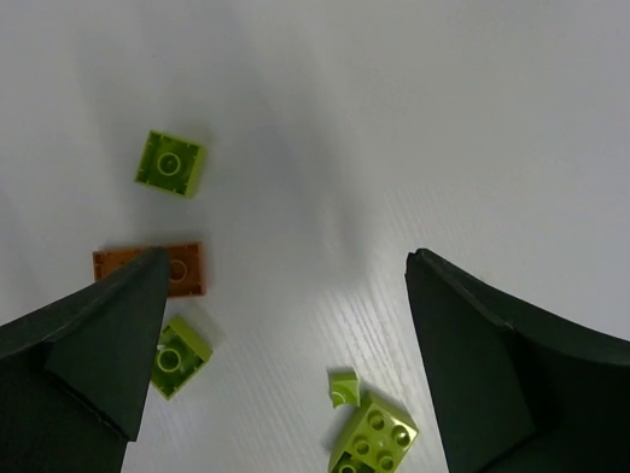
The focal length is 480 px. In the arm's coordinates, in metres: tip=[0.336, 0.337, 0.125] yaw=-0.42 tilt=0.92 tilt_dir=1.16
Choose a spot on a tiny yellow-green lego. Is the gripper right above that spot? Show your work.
Tiny yellow-green lego: at (344, 383)
Going straight down, the gripper lands at: (292, 240)
Error right in the image ≈ 0.029 m
Error up in the image ≈ -0.083 m
Image right, in the arm's axes = (cos(yaw), sin(yaw)) = (cos(-0.42), sin(-0.42)) = (0.913, -0.408)
Image up, in the arm's axes = (-sin(yaw), cos(yaw)) = (0.408, 0.913)
Move = error right × image right + error up × image up = 0.029 × (0.913, -0.408) + (-0.083) × (0.408, 0.913) = (-0.007, -0.088) m
Target = tip + move = (0.336, 0.337) + (-0.007, -0.088) = (0.329, 0.249) m
Distance to move = √((-0.007)² + (-0.088)²) = 0.088 m
Lined up (within 0.02 m)? 0.088 ≥ 0.02, so no
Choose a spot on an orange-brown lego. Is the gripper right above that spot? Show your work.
Orange-brown lego: at (186, 267)
Going straight down, the gripper lands at: (292, 240)
Error right in the image ≈ -0.062 m
Error up in the image ≈ -0.015 m
Image right, in the arm's axes = (cos(yaw), sin(yaw)) = (cos(-0.42), sin(-0.42)) = (0.913, -0.408)
Image up, in the arm's axes = (-sin(yaw), cos(yaw)) = (0.408, 0.913)
Move = error right × image right + error up × image up = -0.062 × (0.913, -0.408) + (-0.015) × (0.408, 0.913) = (-0.063, 0.012) m
Target = tip + move = (0.336, 0.337) + (-0.063, 0.012) = (0.273, 0.349) m
Distance to move = √((-0.063)² + 0.012²) = 0.064 m
Lined up (within 0.02 m)? 0.064 ≥ 0.02, so no
